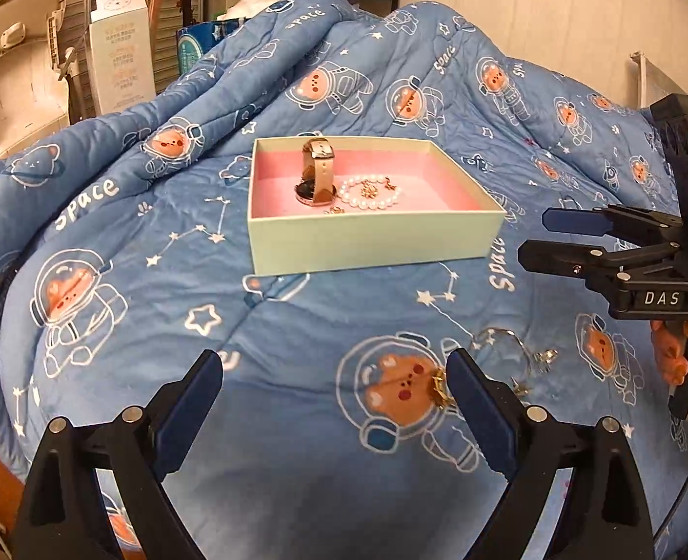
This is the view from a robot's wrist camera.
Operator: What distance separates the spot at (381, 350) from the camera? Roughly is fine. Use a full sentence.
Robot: The distance between the lens and the spot at (381, 350) is 17cm.
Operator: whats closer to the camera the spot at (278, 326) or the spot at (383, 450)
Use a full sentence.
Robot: From the camera's viewpoint, the closer of the spot at (278, 326) and the spot at (383, 450) is the spot at (383, 450).
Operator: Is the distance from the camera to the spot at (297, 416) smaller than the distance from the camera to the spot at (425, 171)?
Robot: Yes
